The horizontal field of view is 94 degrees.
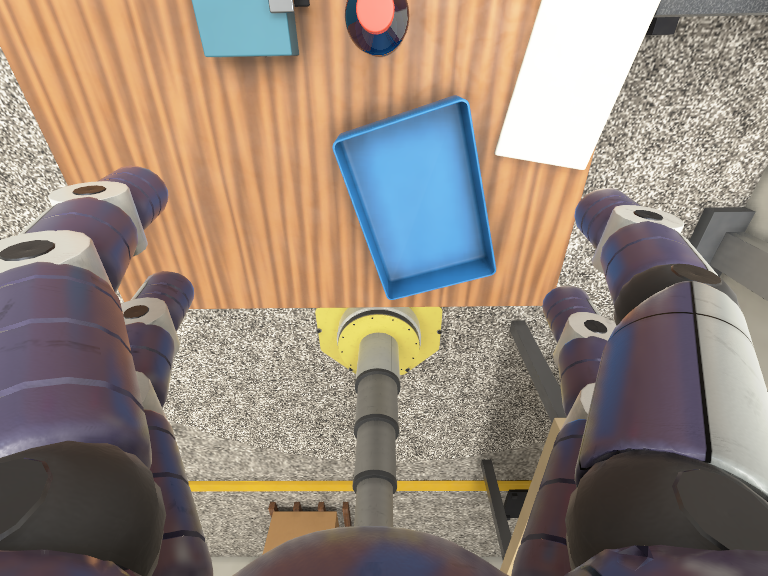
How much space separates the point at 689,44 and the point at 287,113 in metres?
1.321

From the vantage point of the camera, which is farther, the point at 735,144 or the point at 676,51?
the point at 735,144

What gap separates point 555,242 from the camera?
0.606 m

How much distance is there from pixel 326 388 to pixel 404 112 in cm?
165.3

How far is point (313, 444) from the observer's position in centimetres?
217.4

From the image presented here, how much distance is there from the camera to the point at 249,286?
2.153 ft

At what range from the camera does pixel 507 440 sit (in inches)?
84.25

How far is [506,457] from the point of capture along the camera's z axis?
7.315ft

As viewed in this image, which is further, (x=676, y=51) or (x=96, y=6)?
(x=676, y=51)

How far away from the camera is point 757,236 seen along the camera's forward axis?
1326mm

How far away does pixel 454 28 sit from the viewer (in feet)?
1.480

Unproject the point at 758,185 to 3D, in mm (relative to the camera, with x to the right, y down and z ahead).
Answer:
(1368, -374, 1320)

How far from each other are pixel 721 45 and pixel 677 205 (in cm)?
51.1

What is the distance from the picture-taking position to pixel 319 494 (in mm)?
2470

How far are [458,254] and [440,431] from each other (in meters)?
1.743

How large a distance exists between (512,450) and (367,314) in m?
1.418

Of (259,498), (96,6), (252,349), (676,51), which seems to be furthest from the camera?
(259,498)

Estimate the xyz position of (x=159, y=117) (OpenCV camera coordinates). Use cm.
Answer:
(-31.5, -24.0, 50.8)

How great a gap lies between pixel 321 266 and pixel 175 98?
0.315 metres

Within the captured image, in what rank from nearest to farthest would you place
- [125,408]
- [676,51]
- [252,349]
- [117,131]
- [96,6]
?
[125,408] < [96,6] < [117,131] < [676,51] < [252,349]

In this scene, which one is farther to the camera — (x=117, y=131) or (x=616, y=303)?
(x=117, y=131)

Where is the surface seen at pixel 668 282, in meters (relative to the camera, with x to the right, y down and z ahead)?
(0.082, -0.002, 0.105)

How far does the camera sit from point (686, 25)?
1.077 m
